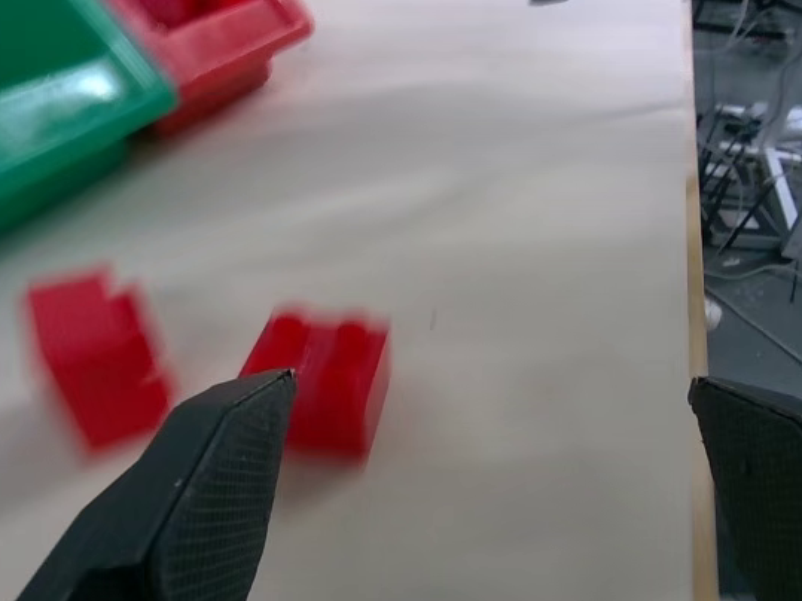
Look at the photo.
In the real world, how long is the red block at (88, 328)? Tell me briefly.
Somewhere around 4.1 centimetres.

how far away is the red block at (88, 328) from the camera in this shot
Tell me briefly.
Close to 13.1 centimetres.

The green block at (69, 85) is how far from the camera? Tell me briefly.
Maybe 21.3 centimetres.

